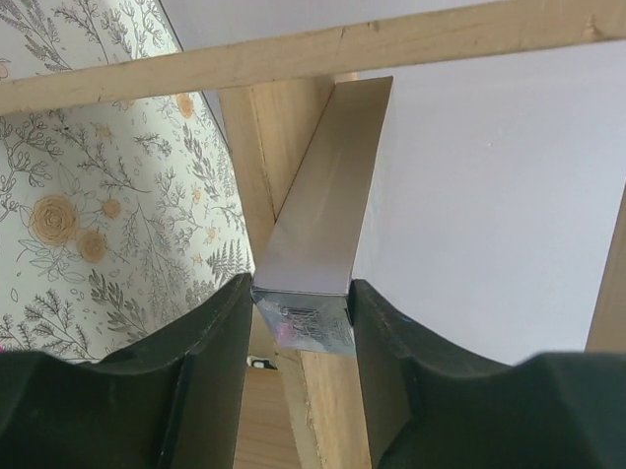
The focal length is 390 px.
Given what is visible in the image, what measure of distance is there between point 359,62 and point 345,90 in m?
0.103

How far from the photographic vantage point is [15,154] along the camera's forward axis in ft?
0.862

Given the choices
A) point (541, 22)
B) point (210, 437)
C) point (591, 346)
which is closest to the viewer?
point (210, 437)

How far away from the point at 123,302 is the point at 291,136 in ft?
0.887

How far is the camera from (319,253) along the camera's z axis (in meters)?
0.147

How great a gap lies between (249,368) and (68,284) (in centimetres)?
28.0

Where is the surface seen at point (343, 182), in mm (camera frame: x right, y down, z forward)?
(13, -23, 172)

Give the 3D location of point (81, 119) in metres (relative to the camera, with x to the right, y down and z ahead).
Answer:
(-0.191, -0.095, 0.312)

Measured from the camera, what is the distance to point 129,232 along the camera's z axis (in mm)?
365

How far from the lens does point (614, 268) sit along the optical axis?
31.2 cm

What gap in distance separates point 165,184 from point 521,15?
37.3 centimetres

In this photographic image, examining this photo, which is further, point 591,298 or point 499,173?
point 591,298

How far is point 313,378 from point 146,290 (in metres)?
0.238

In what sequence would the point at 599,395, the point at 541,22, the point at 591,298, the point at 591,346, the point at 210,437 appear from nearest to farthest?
1. the point at 599,395
2. the point at 210,437
3. the point at 541,22
4. the point at 591,346
5. the point at 591,298

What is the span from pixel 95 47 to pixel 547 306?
74.3cm

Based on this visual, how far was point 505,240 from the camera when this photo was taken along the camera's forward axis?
58.6 centimetres

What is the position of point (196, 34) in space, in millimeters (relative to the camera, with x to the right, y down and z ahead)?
(-137, -235, 450)

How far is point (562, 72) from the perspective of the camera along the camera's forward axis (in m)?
0.403

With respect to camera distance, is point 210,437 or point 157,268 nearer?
point 210,437

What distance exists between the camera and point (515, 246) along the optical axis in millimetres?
590

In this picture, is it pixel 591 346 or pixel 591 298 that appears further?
pixel 591 298

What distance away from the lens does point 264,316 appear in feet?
0.503

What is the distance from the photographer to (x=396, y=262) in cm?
68.1
